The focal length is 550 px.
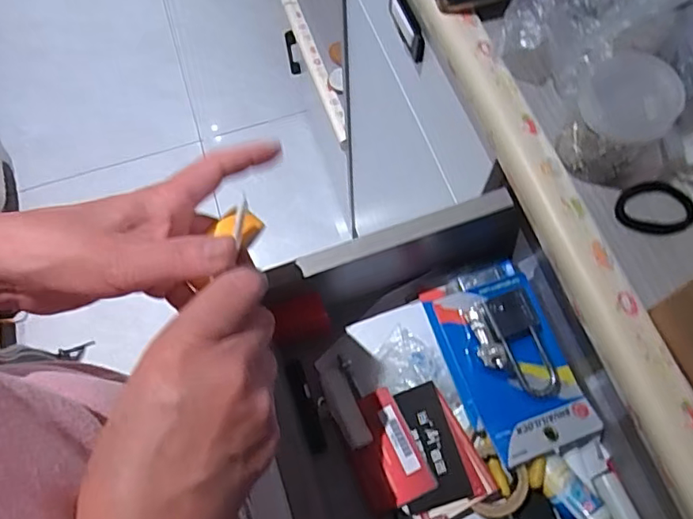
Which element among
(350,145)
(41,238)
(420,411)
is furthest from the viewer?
(350,145)

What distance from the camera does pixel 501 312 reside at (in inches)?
17.18

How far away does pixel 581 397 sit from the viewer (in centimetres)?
43.1

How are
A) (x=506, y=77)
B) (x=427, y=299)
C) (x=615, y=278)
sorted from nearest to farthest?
(x=615, y=278) → (x=506, y=77) → (x=427, y=299)

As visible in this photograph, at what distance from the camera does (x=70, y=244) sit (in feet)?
0.848

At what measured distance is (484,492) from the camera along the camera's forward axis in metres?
0.410

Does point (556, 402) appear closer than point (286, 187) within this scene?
Yes

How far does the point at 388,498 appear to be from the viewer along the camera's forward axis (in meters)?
0.433

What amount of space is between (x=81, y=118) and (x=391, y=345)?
1.674 meters

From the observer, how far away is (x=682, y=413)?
30.7 centimetres

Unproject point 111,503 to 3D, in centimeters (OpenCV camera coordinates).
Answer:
(-8.9, 9.2, 20.8)

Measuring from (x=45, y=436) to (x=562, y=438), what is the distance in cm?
34.6

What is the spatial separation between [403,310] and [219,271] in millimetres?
271

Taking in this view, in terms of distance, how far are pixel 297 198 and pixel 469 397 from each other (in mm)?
1219

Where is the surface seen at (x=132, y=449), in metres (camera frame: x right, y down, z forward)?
(-0.084, 0.075, 0.216)

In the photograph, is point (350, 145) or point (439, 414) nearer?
point (439, 414)

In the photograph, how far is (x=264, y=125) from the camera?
1666 mm

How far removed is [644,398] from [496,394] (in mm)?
131

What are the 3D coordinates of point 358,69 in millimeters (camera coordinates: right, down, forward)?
(21, -320, 926)

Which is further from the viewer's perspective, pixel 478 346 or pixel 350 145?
pixel 350 145

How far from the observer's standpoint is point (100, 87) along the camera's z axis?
70.72 inches

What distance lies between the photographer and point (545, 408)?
16.77 inches

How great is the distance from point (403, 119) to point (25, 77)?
52.97 inches
